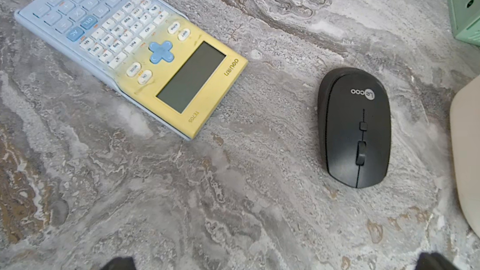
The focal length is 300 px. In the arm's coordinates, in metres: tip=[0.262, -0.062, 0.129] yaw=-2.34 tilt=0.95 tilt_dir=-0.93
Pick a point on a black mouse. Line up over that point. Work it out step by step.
Black mouse: at (355, 119)
Where the gripper would land: (238, 259)
Offset right in the image ≈ 0.083 m
Offset up in the image ≈ 0.090 m
Image right, in the arm's axes = (cos(yaw), sin(yaw)) = (cos(-2.34), sin(-2.34)) = (-0.696, -0.718)
Image up, in the arm's axes = (-sin(yaw), cos(yaw)) = (0.718, -0.696)
Move = offset right · image right + offset up · image up = 0.083 · (-0.696, -0.718) + 0.090 · (0.718, -0.696) = (0.007, -0.122) m
Goal = tip + move = (0.262, -0.062) + (0.007, -0.122) = (0.269, -0.184) m
Length of the move = √(0.007² + (-0.122)²) = 0.122 m
Lined up already (within 0.02 m)? 0.122 ≥ 0.02, so no
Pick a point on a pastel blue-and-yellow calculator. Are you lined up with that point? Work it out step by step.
Pastel blue-and-yellow calculator: at (99, 17)
Where the gripper would land: (238, 259)
Offset right in the image ≈ -0.119 m
Offset up in the image ≈ 0.159 m
Image right, in the arm's axes = (cos(yaw), sin(yaw)) = (cos(-2.34), sin(-2.34)) = (-0.696, -0.718)
Image up, in the arm's axes = (-sin(yaw), cos(yaw)) = (0.718, -0.696)
Move = offset right · image right + offset up · image up = -0.119 · (-0.696, -0.718) + 0.159 · (0.718, -0.696) = (0.197, -0.025) m
Goal = tip + move = (0.262, -0.062) + (0.197, -0.025) = (0.459, -0.087) m
Length of the move = √(0.197² + (-0.025)²) = 0.199 m
Lined up (within 0.02 m)? 0.199 ≥ 0.02, so no
